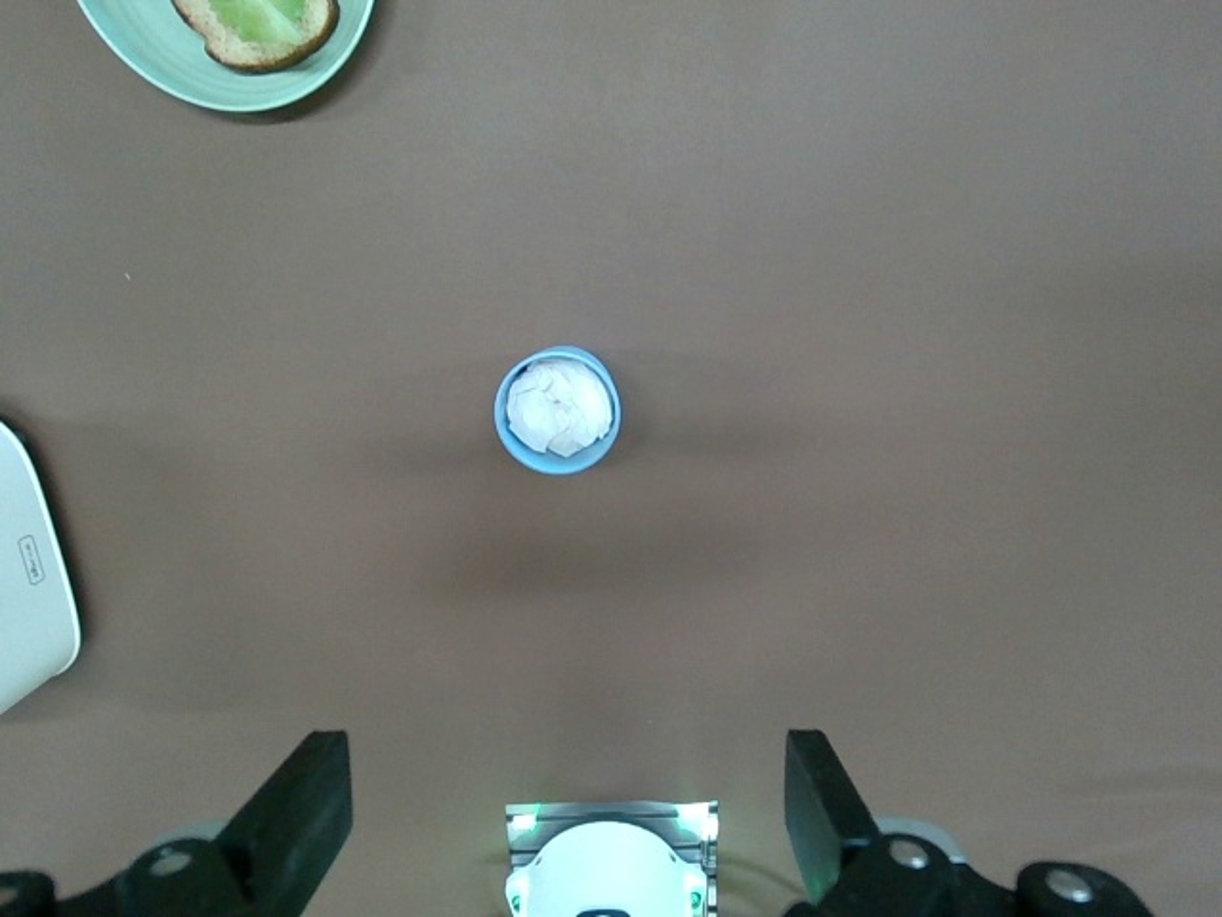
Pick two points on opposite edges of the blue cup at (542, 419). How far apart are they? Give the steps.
Actual span: about 8.2 cm
Edges: (501, 441), (614, 384)
Span in pixels = sqrt((614 - 501)^2 + (441 - 384)^2) = 127 px
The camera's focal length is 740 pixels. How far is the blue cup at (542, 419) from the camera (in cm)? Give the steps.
Depth = focal length * actual span / span in pixels = 740 * 8.2 / 127 = 47.8 cm
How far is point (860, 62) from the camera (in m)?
0.50
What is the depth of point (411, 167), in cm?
51.7
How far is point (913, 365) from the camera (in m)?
0.56
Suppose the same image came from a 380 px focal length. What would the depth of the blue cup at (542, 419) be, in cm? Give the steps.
Depth = focal length * actual span / span in pixels = 380 * 8.2 / 127 = 24.5 cm
